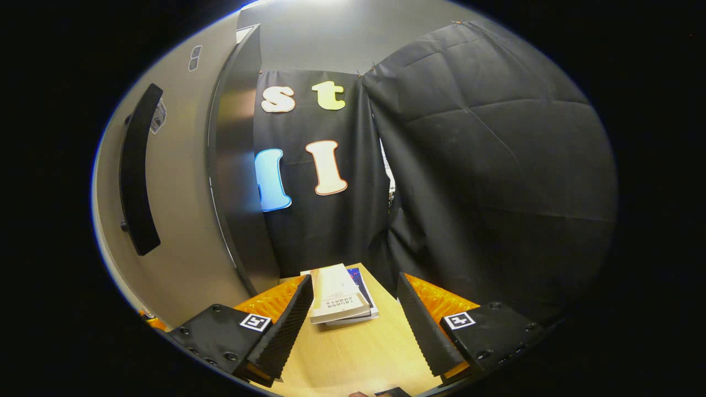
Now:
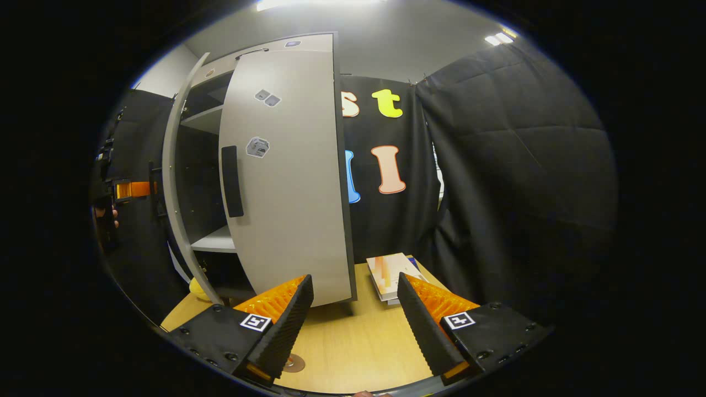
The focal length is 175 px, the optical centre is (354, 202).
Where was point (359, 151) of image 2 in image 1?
[291, 149]
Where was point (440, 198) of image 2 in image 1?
[391, 196]
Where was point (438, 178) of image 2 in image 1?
[387, 174]
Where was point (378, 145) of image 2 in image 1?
[313, 141]
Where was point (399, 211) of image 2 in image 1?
[342, 214]
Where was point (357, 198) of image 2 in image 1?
[288, 202]
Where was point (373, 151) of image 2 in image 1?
[307, 148]
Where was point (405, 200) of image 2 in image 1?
[349, 202]
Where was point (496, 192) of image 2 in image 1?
[453, 184]
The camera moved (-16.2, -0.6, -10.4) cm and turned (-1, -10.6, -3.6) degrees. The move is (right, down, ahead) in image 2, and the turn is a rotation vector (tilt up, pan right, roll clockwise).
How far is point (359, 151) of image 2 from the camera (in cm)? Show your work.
Match in image 1: (291, 149)
Lens distortion: too large to triangulate
Estimated depth ≈ 90.2 cm
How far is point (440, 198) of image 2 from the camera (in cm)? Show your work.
Match in image 1: (391, 196)
Lens distortion: too large to triangulate
Estimated depth ≈ 104.9 cm
